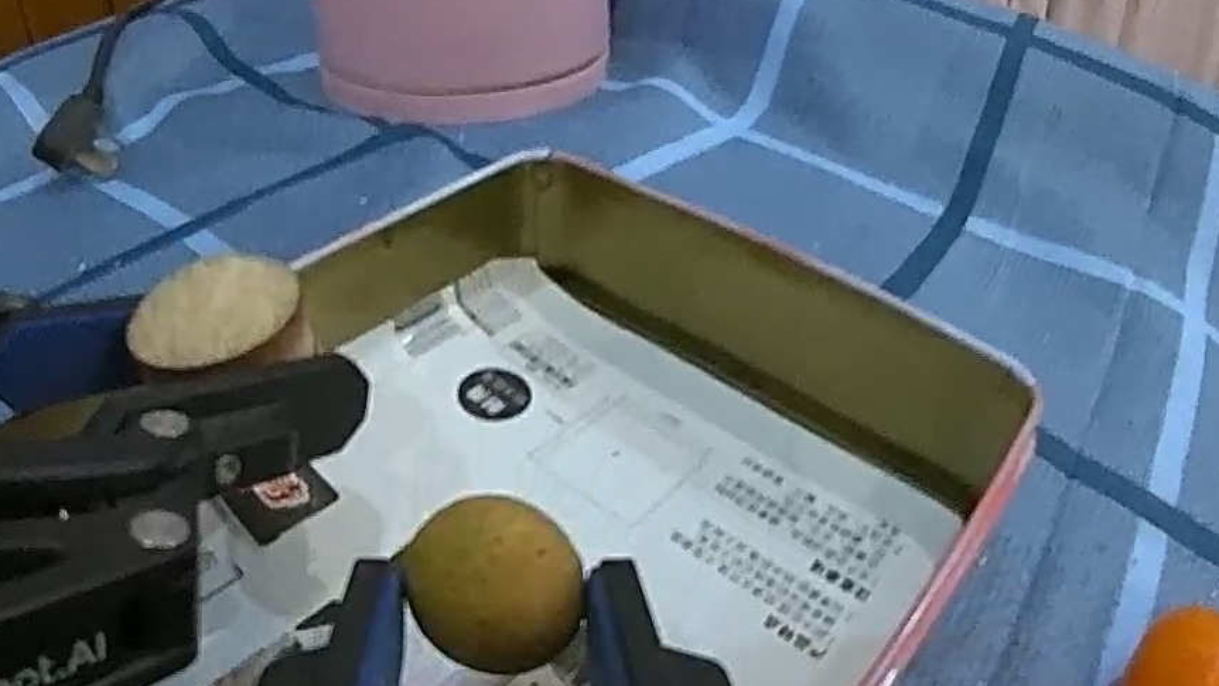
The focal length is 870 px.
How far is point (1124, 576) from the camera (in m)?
0.166
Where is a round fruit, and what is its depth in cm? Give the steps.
Pixel: (492, 583)
Edge pixels: (466, 498), (524, 672)
Span in the image = √((524 - 466)² + (672 - 498)²) = 183 px
Physical span ≈ 2.6 cm
Distance = focal length × physical span / span in the image = 870 × 2.6 / 183 = 12.4 cm
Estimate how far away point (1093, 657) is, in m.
0.151
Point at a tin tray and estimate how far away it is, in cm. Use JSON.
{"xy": [963, 533], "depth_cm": 12.6}
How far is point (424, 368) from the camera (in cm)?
22.9
